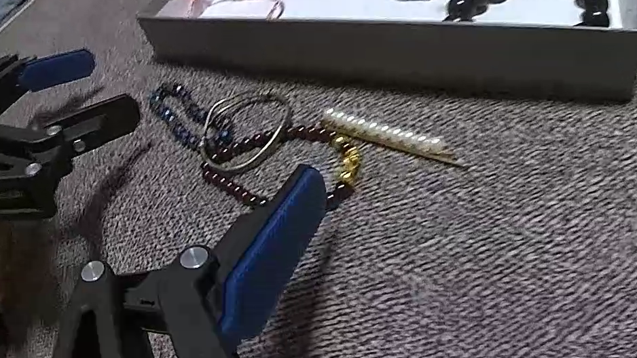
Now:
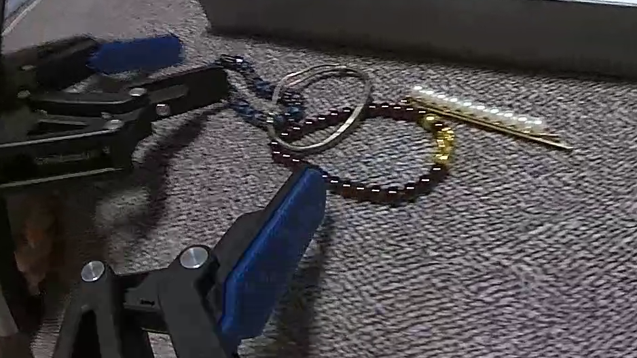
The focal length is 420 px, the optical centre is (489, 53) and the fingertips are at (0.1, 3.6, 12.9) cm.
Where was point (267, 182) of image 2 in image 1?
[198, 200]
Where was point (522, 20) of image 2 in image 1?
[429, 44]
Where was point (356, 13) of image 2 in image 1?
[282, 42]
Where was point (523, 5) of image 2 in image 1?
[429, 30]
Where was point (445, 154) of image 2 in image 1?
[349, 172]
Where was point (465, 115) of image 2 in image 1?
[371, 136]
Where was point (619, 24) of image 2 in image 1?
[518, 44]
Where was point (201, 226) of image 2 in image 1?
[143, 241]
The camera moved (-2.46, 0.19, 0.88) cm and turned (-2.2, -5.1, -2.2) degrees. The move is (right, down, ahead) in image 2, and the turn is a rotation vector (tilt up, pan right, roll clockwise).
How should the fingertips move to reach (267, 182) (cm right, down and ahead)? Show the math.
Match in image 1: (198, 200)
Lens distortion: too large to triangulate
Estimated depth: about 13.5 cm
Right of the camera: about -8.3 cm
Down from the camera: about 4.8 cm
Offset = (right, down, depth) - fingertips = (-8.3, 4.8, 13.5) - (0.1, 3.6, 12.9) = (-8.4, 1.2, 0.6) cm
Between the fingers? no
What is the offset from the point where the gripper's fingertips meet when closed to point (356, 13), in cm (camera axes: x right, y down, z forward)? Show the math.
Match in image 1: (282, 42)
Lens distortion: too large to triangulate
Estimated depth: about 17.6 cm
Right of the camera: about -5.8 cm
Down from the camera: about -1.7 cm
Offset = (right, down, depth) - fingertips = (-5.8, -1.7, 17.6) - (0.1, 3.6, 12.9) = (-5.9, -5.3, 4.7) cm
Between the fingers? no
